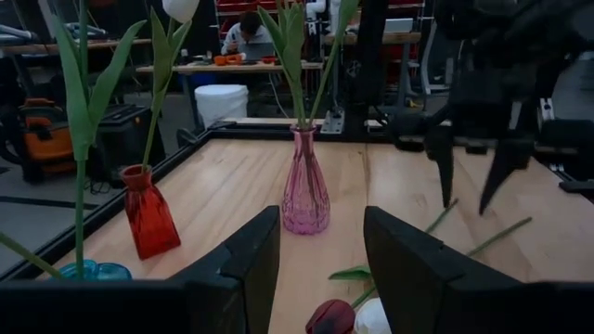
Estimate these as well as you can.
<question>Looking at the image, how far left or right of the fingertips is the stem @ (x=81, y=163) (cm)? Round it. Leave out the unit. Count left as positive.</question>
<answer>17</answer>
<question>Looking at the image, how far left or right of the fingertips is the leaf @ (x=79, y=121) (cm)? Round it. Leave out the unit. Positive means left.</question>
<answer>17</answer>
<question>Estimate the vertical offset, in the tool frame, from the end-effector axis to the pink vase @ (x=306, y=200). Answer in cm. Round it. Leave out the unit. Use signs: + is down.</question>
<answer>12</answer>
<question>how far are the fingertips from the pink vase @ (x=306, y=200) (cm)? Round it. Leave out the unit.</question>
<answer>29</answer>
